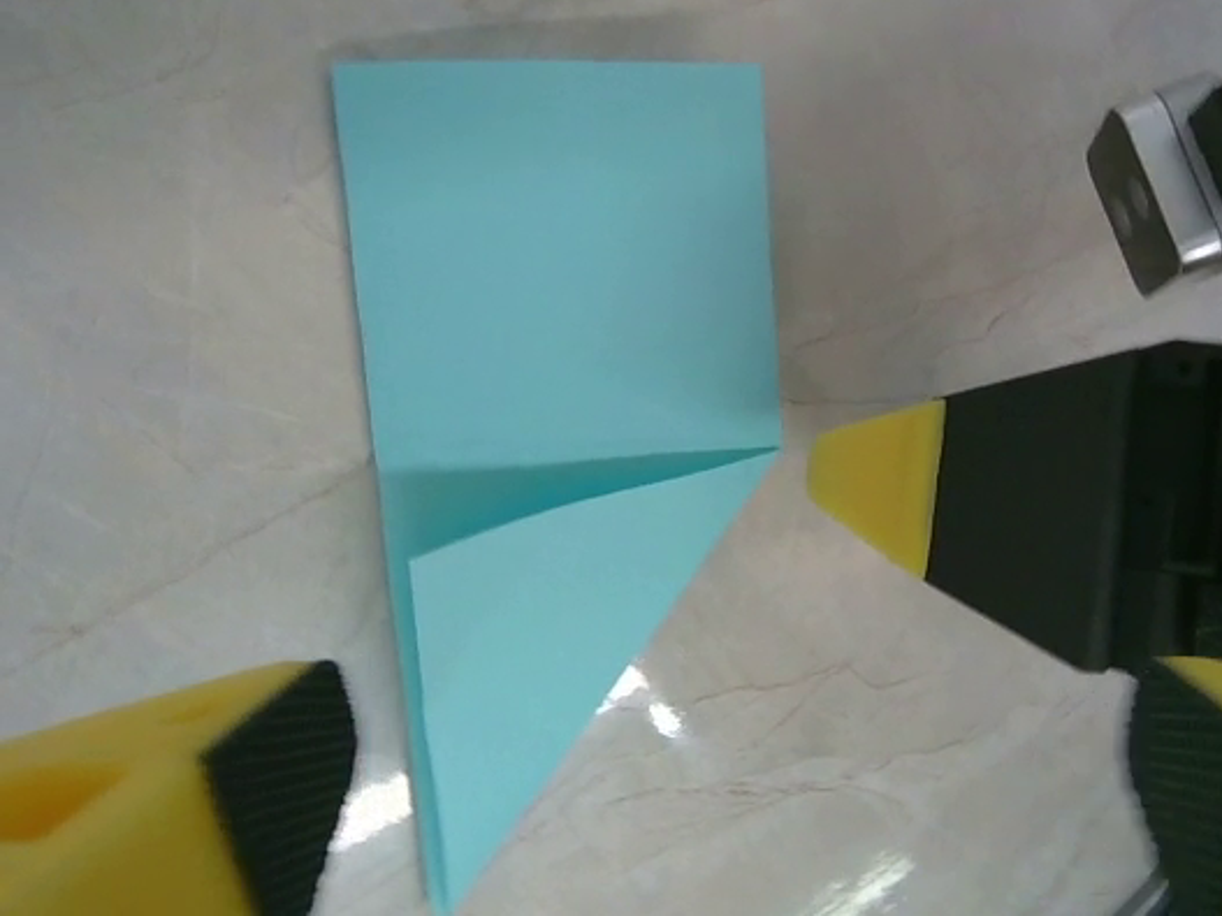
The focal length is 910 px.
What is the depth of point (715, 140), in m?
0.226
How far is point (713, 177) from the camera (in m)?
0.227
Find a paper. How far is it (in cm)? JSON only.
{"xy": [557, 291], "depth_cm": 21.8}
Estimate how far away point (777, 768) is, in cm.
26.5
